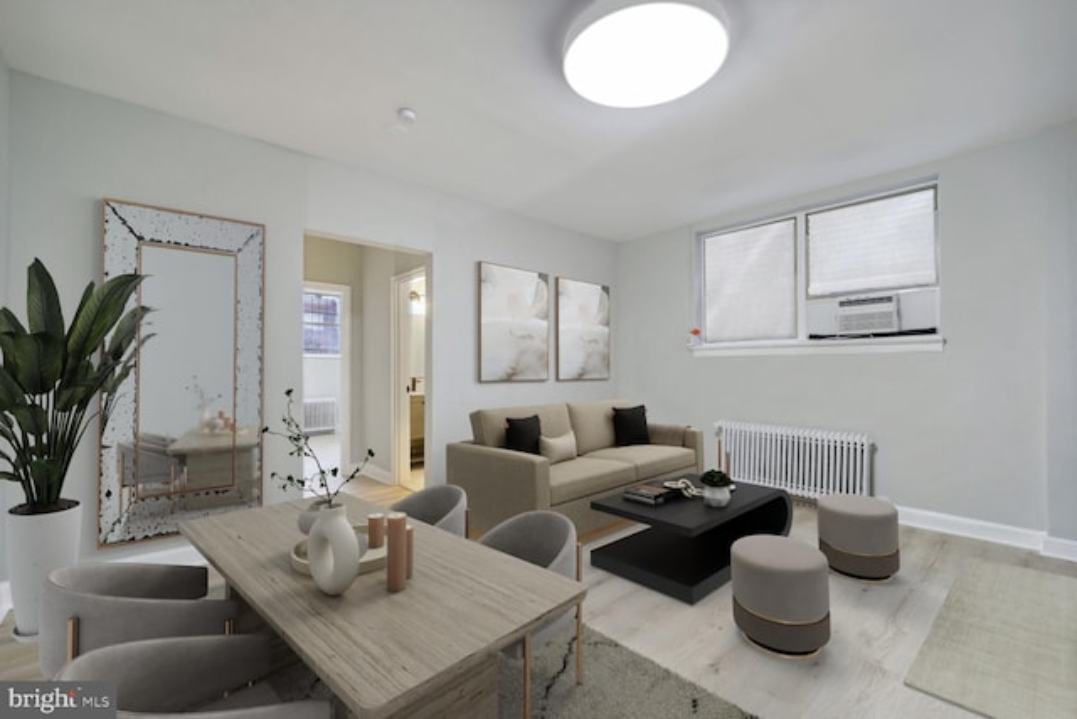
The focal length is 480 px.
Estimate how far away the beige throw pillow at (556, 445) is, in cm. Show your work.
Opposite edges: (540, 451), (576, 444)
Real size ~ 28.9 cm
Size in the image = sqrt((576 - 540)**2 + (451 - 444)**2) = 37 px
Distance from the camera = focal length * real size / size in the image = 480 * 28.9 / 37 = 374.9 cm
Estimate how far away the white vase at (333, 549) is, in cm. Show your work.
Opposite edges: (332, 504), (335, 596)
Real size ~ 24.9 cm
Size in the image = sqrt((335 - 332)**2 + (596 - 504)**2) = 92 px
Distance from the camera = focal length * real size / size in the image = 480 * 24.9 / 92 = 129.9 cm
